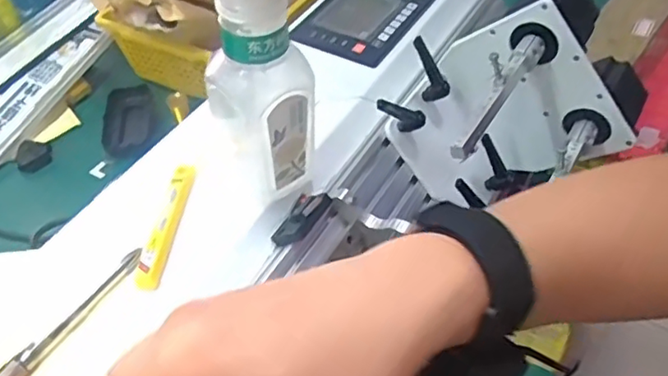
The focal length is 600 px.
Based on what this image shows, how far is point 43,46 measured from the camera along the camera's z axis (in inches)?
28.68

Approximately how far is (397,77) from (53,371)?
0.332 m

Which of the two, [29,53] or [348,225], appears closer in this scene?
[348,225]

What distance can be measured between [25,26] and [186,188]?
49.6cm

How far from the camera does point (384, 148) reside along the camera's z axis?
488 millimetres

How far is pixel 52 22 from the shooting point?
2.479ft

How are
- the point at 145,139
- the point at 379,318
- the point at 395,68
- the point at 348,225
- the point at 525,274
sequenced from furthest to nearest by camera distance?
1. the point at 145,139
2. the point at 395,68
3. the point at 348,225
4. the point at 525,274
5. the point at 379,318

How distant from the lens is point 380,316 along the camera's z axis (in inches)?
9.23

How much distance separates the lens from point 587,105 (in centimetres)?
47.7

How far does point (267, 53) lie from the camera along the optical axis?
1.125 ft

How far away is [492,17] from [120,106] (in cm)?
43.3

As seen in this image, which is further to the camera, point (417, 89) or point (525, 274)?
point (417, 89)

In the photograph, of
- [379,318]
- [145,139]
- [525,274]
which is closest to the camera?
[379,318]

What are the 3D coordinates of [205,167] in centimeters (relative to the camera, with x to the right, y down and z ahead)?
(-9.2, -1.5, 43.0)

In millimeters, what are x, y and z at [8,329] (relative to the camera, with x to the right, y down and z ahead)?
(-201, 87, 367)

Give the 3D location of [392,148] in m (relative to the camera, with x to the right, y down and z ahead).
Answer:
(0.047, -0.032, 0.486)

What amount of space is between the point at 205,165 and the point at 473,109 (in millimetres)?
233

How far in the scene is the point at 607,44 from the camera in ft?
2.002

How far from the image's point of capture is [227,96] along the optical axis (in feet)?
1.197

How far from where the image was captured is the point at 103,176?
654 millimetres

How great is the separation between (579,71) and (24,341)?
42.7cm

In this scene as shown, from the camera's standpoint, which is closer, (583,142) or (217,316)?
(217,316)

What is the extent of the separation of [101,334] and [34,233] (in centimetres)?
28.7
